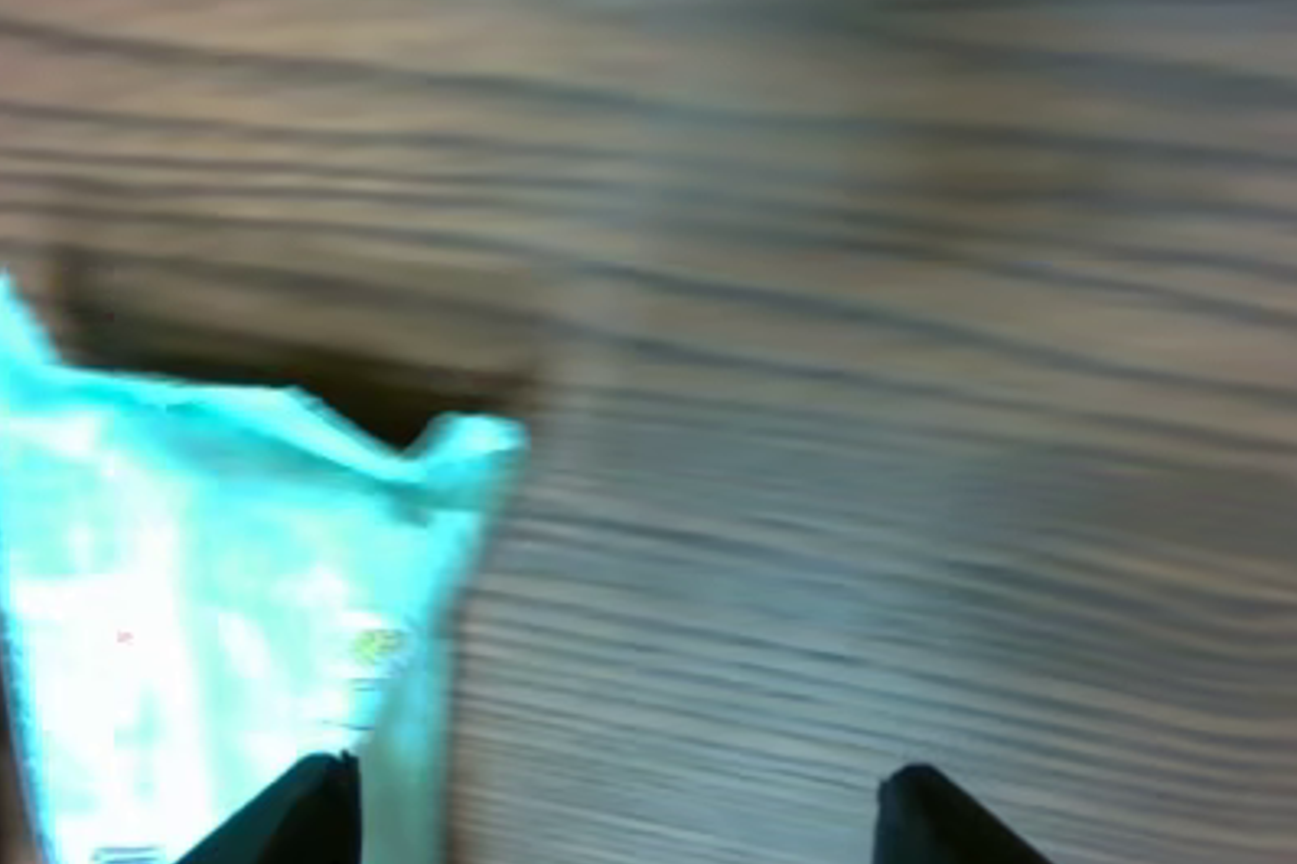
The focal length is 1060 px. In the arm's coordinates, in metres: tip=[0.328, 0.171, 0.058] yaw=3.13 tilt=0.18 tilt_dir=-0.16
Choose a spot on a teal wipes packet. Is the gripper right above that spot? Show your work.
Teal wipes packet: pixel (226, 549)
Spot straight below the gripper: (709, 494)
Gap right in the image ≈ -0.064 m
Gap up in the image ≈ -0.004 m
Image right, in the arm's axes = (cos(yaw), sin(yaw)) = (cos(3.13), sin(3.13)) = (-1.000, 0.012)
Image up, in the arm's axes = (-sin(yaw), cos(yaw)) = (-0.012, -1.000)
Move = gap right × image right + gap up × image up = -0.064 × (-1.000, 0.012) + (-0.004) × (-0.012, -1.000) = (0.064, 0.003) m
Goal = tip + move = (0.328, 0.171) + (0.064, 0.003) = (0.392, 0.174) m
Distance to move = √(0.064² + 0.003²) = 0.064 m
Lined up (within 0.02 m)? 0.064 ≥ 0.02, so no
